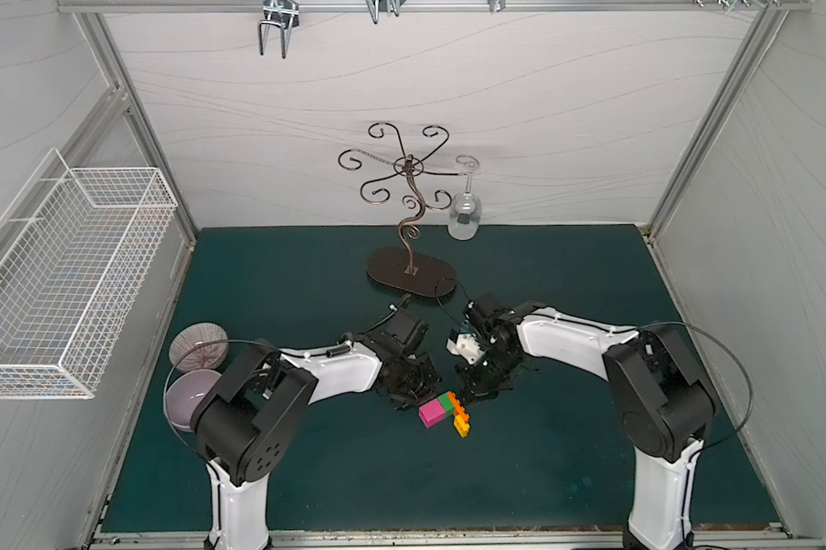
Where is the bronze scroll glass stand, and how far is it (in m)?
(400, 269), 1.129 m
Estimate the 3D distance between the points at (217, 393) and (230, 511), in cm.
15.2
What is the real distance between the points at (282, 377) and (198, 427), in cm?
9.9
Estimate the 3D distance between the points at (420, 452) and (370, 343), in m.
0.304
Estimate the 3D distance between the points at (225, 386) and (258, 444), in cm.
7.7
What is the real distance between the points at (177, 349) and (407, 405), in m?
0.481
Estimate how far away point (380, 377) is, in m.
0.713
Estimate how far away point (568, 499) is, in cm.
83.2
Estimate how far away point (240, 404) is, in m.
0.525
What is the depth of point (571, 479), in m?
0.850
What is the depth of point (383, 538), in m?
0.813
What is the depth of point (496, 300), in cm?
83.0
